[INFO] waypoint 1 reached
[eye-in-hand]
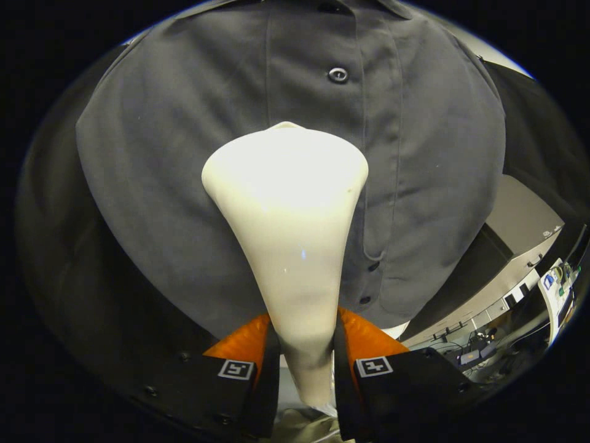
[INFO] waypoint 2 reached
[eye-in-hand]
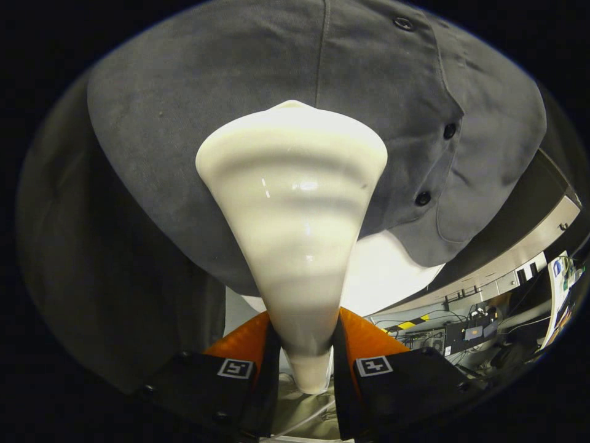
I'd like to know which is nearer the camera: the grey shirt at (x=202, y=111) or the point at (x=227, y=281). The grey shirt at (x=202, y=111).
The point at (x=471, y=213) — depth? 173 mm.
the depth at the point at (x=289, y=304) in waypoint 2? 105 mm.
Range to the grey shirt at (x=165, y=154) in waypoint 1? 115 mm.
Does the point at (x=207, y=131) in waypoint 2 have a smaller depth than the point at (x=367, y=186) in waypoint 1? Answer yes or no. Yes.
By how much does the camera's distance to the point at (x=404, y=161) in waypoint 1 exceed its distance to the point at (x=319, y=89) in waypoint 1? 39 mm.
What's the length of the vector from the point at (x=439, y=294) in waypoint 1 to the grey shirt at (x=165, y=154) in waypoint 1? 508 mm.
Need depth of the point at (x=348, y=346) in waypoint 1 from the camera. 84 mm.
